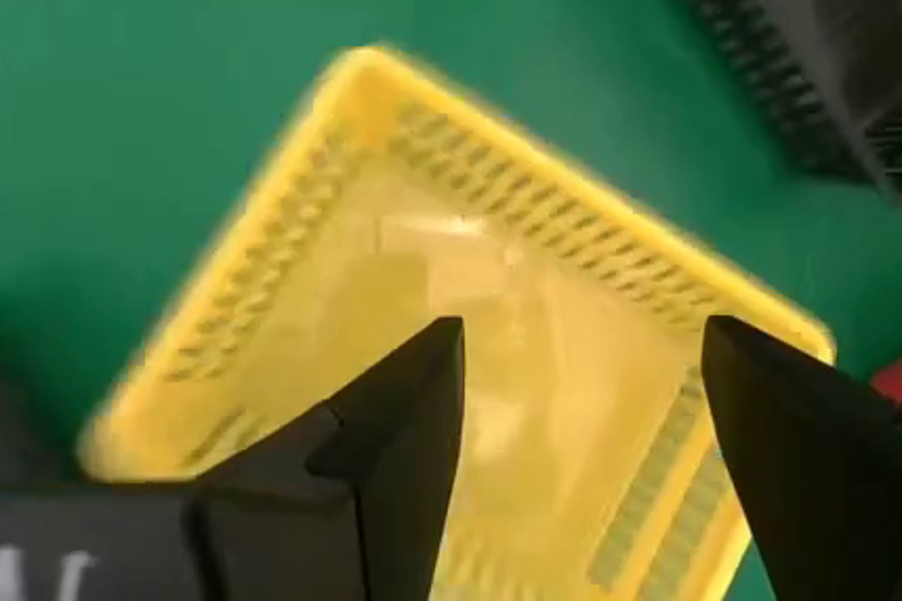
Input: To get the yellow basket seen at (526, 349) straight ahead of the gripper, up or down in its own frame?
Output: down
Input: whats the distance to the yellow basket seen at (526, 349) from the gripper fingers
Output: 11.0 cm
